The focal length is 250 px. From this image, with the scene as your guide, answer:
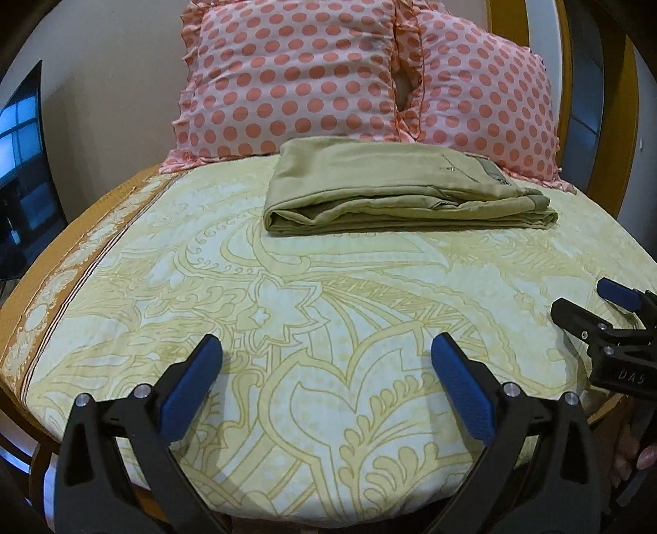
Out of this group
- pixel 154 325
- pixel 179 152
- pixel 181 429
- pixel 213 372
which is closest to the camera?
pixel 181 429

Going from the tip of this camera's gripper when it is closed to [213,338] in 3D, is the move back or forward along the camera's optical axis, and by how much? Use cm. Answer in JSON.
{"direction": "back", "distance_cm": 2.8}

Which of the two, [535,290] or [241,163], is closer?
[535,290]

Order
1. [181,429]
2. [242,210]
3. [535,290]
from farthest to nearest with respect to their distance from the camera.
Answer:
[242,210] > [535,290] > [181,429]

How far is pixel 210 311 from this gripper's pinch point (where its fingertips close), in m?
0.069

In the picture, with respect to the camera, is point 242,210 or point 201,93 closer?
point 242,210

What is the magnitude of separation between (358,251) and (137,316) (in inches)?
6.31

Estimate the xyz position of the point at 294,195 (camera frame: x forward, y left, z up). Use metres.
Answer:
(0.195, 0.027, 0.060)

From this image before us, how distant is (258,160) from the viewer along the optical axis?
38.1 cm

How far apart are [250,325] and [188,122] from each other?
0.503 meters

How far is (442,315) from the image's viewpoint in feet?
0.432

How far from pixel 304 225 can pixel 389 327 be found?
10.8cm

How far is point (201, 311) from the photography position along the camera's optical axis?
13.3 centimetres

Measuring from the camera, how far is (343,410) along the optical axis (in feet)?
0.310

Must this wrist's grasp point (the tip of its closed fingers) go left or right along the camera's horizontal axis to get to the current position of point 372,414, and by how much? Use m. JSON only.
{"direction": "right", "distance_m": 0.019}

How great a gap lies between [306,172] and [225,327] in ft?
0.679

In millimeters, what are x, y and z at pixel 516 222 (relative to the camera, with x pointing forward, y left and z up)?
(219, -210, 54)

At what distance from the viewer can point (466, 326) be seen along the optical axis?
0.124 m

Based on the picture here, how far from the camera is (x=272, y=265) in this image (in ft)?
0.546

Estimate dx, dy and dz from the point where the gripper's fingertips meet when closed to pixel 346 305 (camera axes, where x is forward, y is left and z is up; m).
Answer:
(0.009, -0.011, 0.015)

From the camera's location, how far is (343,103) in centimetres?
37.4

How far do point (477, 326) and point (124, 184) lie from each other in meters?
0.640

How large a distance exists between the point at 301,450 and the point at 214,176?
14.19 inches

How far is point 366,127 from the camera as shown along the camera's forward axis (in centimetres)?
39.6

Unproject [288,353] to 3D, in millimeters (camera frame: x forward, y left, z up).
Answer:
(116, 19, -40)

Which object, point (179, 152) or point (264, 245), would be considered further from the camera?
point (179, 152)

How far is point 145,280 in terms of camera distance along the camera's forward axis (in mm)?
154
